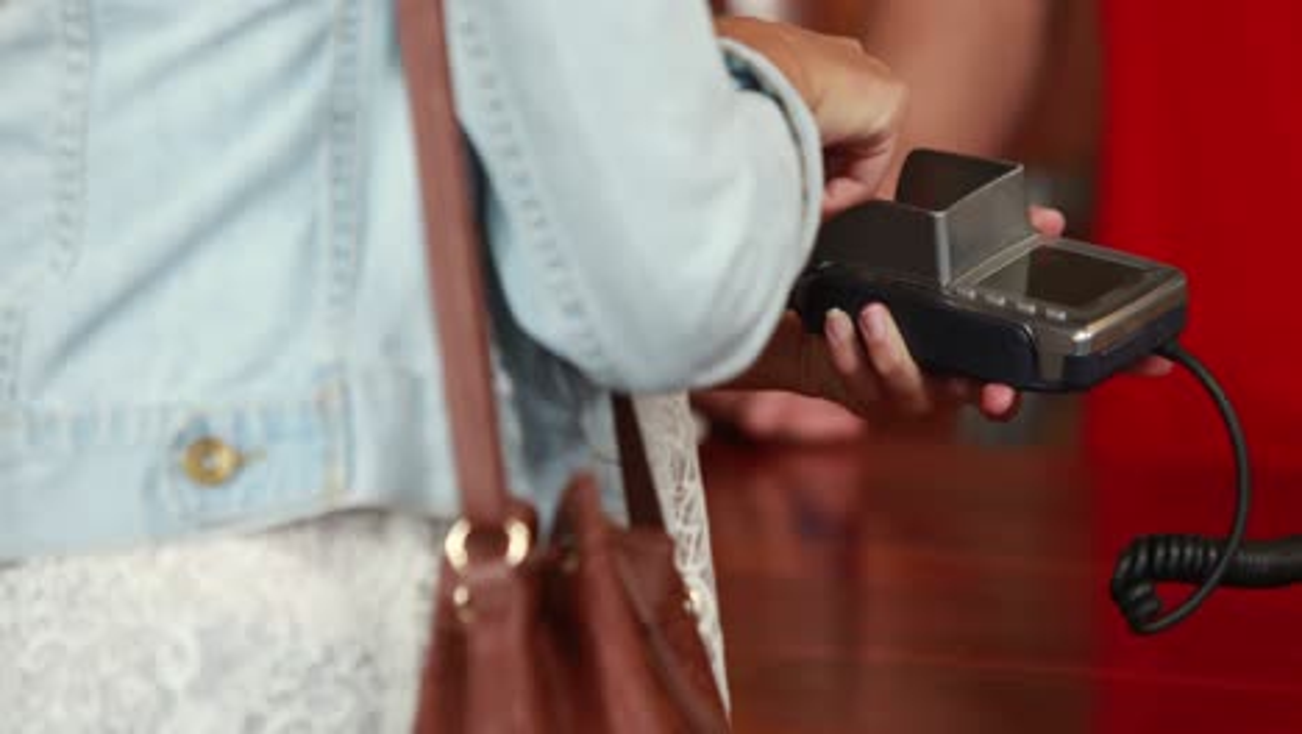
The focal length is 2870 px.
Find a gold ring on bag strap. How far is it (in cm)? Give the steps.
Pixel: (463, 537)
Opposite edges: (443, 546), (529, 540)
Size in pixels = sqrt((529 - 443)**2 + (546 - 540)**2) = 86 px
Actual size ~ 3.7 cm
Distance = focal length * actual size / size in pixels = 2870 * 3.7 / 86 = 123.5 cm
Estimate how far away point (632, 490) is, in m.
1.358
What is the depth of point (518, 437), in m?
1.303
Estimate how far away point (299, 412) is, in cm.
125.6
